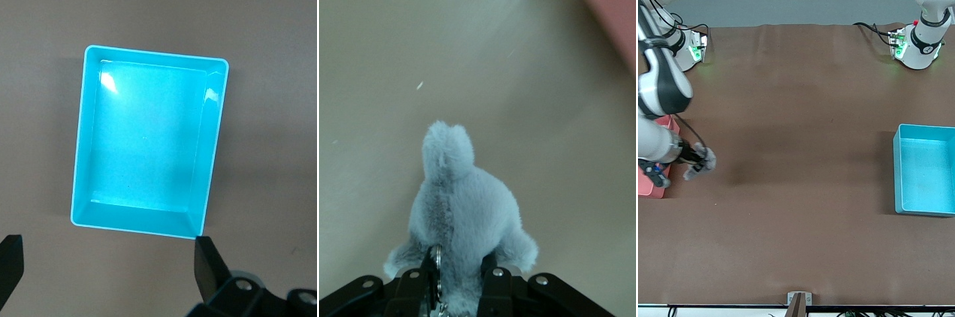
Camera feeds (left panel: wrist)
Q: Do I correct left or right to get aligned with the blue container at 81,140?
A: left
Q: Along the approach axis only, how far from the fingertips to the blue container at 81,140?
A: 36.7 centimetres
